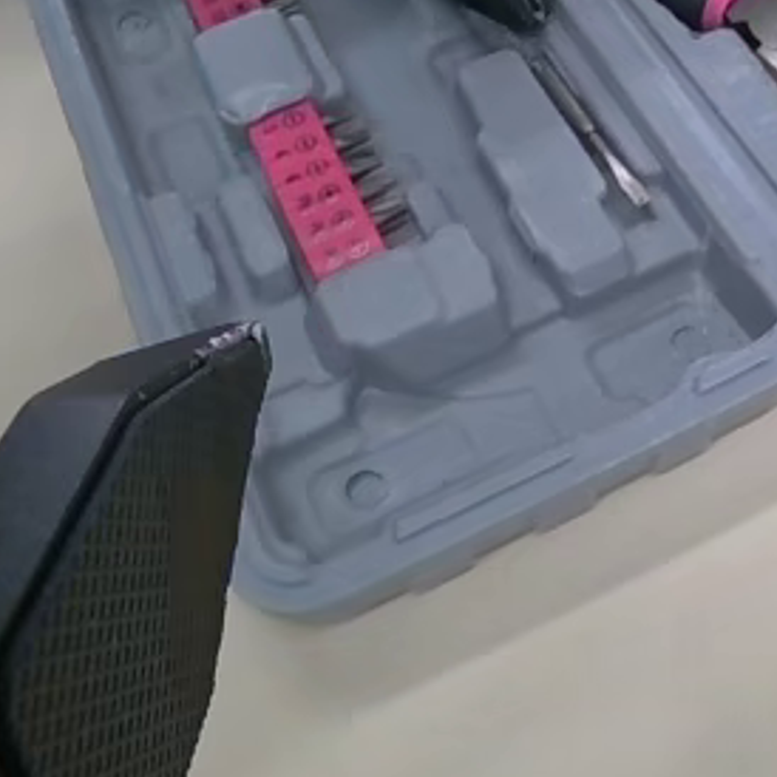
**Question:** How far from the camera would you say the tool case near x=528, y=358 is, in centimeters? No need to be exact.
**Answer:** 22 cm

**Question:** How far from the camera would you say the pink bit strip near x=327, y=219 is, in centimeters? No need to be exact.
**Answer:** 23 cm

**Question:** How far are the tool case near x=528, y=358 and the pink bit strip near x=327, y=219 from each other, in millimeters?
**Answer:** 52 mm

